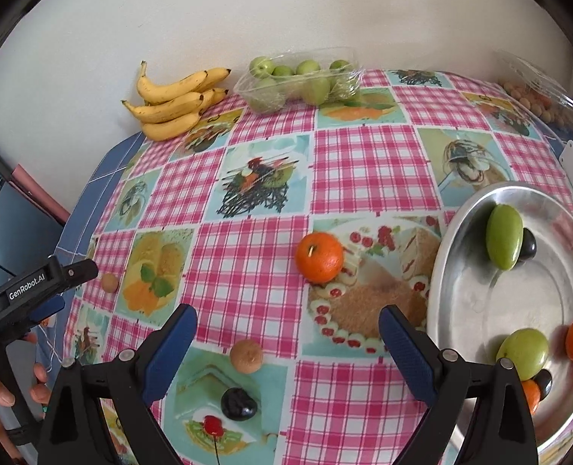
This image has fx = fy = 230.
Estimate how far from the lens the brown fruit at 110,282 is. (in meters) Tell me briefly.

Looking through the camera, the brown fruit at 110,282 is about 0.231 m away.

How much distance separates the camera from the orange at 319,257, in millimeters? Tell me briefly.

The z-distance from the camera to the orange at 319,257 is 156 mm.

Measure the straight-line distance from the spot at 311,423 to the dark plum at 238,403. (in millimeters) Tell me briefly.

The spot at 311,423 and the dark plum at 238,403 are 54 mm apart.

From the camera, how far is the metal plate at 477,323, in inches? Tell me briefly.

The metal plate at 477,323 has a depth from the camera of 4.7 in.

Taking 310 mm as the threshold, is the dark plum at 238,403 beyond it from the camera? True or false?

false

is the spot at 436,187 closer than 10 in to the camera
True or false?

true

